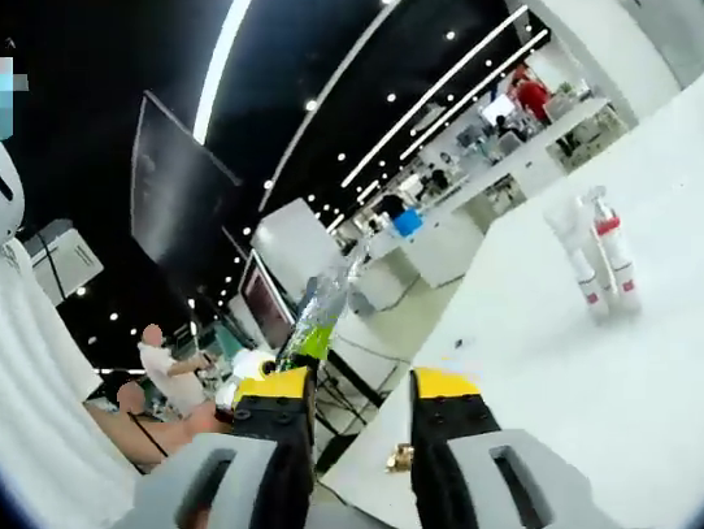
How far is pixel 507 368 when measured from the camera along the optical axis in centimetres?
35.6

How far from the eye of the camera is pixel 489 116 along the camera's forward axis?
3.95 meters

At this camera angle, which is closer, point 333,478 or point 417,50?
point 333,478

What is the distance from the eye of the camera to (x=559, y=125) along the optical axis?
76.19 inches

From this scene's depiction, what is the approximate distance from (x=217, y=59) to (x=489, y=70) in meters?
5.61

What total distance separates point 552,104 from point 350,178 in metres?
3.81

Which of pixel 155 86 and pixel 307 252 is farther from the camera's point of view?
pixel 307 252

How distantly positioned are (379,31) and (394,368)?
3.45 m

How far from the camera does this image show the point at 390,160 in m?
5.30

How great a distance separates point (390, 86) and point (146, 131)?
3.97 m

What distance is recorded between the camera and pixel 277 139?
124.76 inches

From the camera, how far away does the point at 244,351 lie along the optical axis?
30.4 cm

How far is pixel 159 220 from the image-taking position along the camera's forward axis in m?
0.63

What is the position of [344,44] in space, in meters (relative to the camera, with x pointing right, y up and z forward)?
(-0.094, 2.205, 2.116)

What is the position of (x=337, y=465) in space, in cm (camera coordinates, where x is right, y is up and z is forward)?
(-3.1, -37.5, 40.9)

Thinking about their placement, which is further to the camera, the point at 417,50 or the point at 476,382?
the point at 417,50

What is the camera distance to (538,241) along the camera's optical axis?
611mm

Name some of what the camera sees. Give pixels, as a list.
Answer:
- white table (670, 373)
